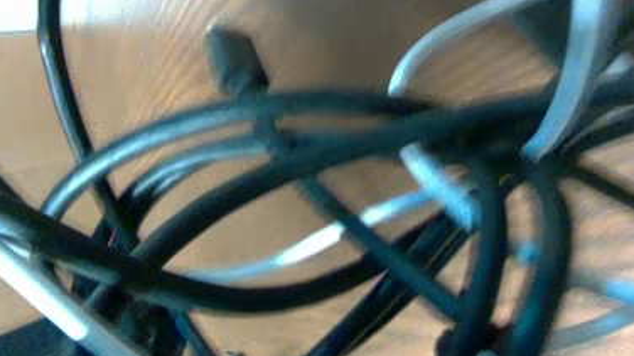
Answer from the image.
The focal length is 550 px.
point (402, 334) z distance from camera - 0.243 m
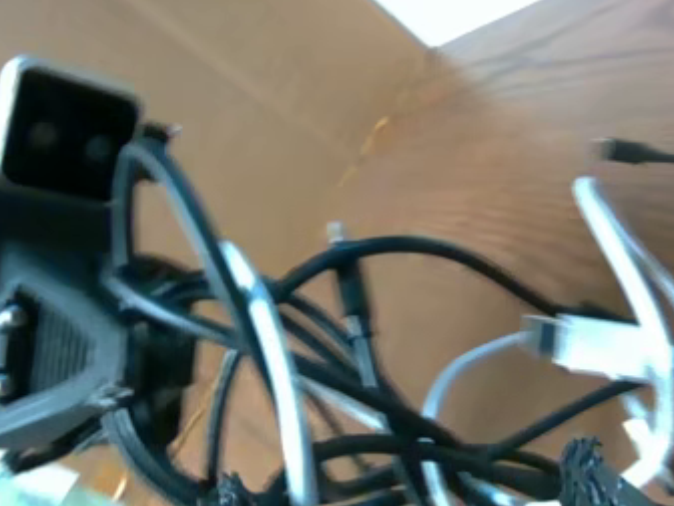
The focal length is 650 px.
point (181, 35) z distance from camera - 0.889 m
